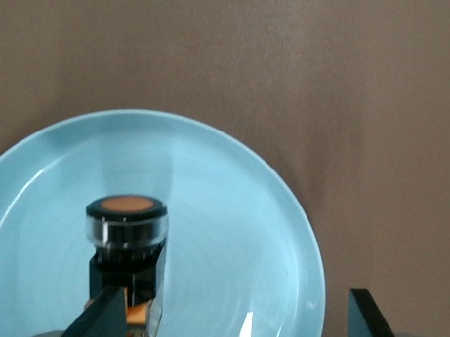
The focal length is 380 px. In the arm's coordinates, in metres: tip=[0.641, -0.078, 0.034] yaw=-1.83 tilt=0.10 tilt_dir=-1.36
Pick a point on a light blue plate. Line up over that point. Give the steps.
Light blue plate: pixel (241, 328)
Spot straight below the gripper: (235, 282)
Gap right in the image: about 0.003 m
Gap up in the image: about -0.025 m
Image right, in the arm's axes = (cos(yaw), sin(yaw)) = (cos(-1.83), sin(-1.83)) = (-0.256, -0.967)
Image up, in the arm's axes = (-sin(yaw), cos(yaw)) = (0.967, -0.256)
Move = gap right * image right + gap up * image up = 0.003 * (-0.256, -0.967) + (-0.025) * (0.967, -0.256) = (-0.025, 0.003) m
Target = tip + move = (0.641, -0.078) + (-0.025, 0.003) = (0.616, -0.075) m
Distance to move = sqrt((-0.025)^2 + 0.003^2) = 0.025 m
Lined up already (within 0.02 m)? 0.025 >= 0.02, so no
